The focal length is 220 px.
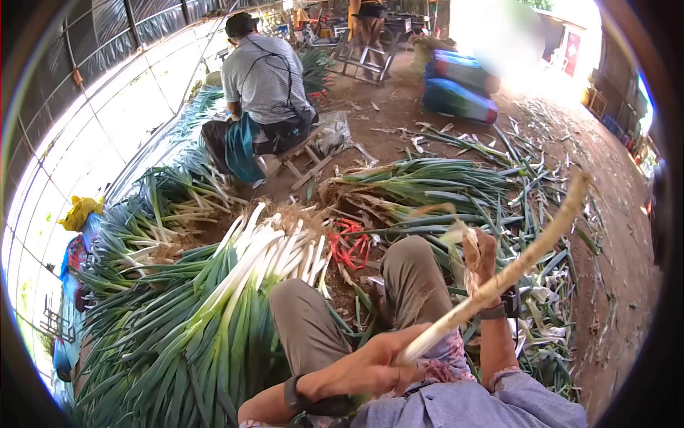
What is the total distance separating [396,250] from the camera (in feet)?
1.563

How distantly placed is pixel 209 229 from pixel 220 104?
6.041 ft

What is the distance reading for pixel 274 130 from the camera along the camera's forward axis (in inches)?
35.44

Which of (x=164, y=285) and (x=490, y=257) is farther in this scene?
(x=164, y=285)

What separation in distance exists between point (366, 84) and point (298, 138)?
1.412 m

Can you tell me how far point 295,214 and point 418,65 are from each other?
2.494 metres

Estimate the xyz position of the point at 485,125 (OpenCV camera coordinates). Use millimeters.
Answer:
(1282, -763, 1416)

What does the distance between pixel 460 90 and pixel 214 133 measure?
1715mm

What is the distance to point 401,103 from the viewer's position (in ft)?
5.402

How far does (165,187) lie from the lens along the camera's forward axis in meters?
1.195

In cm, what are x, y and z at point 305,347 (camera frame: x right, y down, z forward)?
(-6.3, 28.2, 40.6)

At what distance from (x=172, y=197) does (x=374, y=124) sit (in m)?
1.547

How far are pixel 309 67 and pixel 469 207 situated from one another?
1.503m

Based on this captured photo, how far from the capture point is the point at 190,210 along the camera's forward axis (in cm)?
114.6

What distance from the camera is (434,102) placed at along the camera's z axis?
1.444 m

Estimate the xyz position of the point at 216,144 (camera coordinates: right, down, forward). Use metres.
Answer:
(-0.642, -0.387, 1.025)

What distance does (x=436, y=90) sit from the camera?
1.378 meters

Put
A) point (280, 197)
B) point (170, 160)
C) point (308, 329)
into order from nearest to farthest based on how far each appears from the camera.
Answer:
1. point (308, 329)
2. point (280, 197)
3. point (170, 160)

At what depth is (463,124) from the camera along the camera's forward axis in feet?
4.649

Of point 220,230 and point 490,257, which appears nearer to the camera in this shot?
point 490,257

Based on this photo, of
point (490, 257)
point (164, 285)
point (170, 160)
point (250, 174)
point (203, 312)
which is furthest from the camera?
point (170, 160)

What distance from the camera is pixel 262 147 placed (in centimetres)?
98.2

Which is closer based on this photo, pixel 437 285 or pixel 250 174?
pixel 437 285
